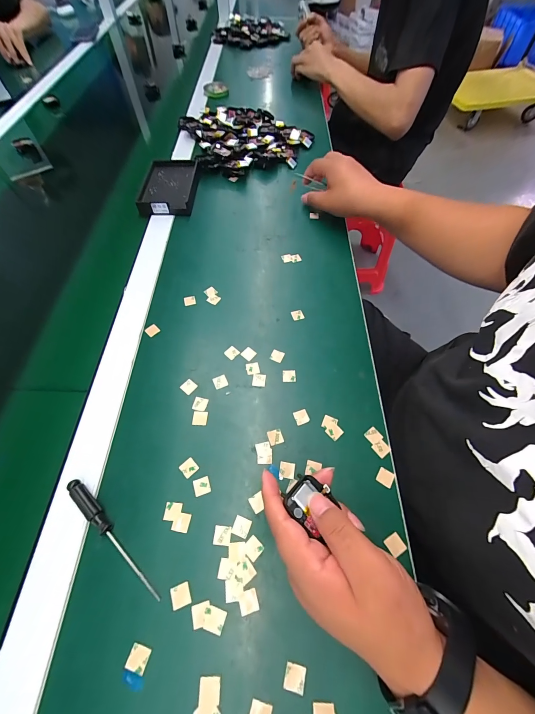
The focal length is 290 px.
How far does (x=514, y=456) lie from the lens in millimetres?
193

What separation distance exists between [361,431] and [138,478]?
0.238m

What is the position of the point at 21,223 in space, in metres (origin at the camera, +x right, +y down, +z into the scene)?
(-0.939, -0.511, 1.096)

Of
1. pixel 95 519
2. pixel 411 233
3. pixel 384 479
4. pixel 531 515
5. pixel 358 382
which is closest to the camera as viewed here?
pixel 531 515

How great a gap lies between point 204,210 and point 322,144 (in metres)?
0.313

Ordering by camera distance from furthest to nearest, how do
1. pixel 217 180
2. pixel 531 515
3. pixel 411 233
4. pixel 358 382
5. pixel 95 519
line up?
pixel 217 180 > pixel 411 233 > pixel 358 382 > pixel 95 519 > pixel 531 515

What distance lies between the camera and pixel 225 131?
596 millimetres

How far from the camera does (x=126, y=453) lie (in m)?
0.300

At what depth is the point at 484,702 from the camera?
0.628 feet

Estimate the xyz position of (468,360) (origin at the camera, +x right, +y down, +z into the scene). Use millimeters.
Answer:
(189, 3, 270)

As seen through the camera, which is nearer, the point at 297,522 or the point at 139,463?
the point at 297,522

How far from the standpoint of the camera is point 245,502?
11.03 inches

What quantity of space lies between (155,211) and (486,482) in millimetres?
566

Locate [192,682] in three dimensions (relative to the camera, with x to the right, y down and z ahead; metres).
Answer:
(-0.057, 0.248, 0.219)

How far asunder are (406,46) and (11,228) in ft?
4.516

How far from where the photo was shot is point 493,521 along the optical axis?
200 mm

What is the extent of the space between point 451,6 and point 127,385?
938mm

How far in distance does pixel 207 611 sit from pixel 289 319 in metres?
0.314

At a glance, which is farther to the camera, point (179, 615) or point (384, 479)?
point (384, 479)

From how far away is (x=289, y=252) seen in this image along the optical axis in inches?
17.98

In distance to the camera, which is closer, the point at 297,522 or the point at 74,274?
the point at 297,522

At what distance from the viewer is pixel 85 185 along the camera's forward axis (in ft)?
4.678

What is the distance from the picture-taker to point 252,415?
12.77 inches
